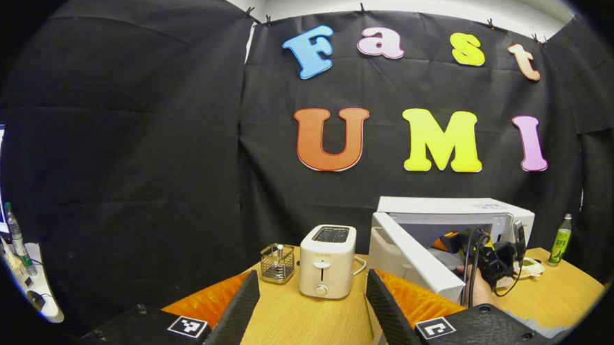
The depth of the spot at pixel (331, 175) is 0.861 meters.
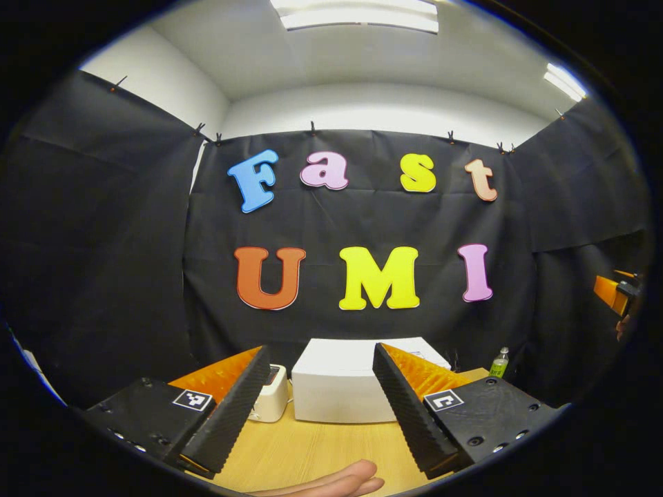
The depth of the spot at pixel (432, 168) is 0.974 meters.
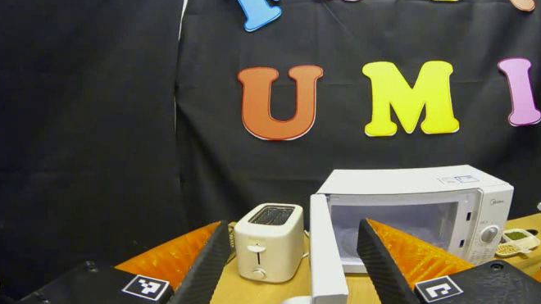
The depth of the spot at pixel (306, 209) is 0.876 meters.
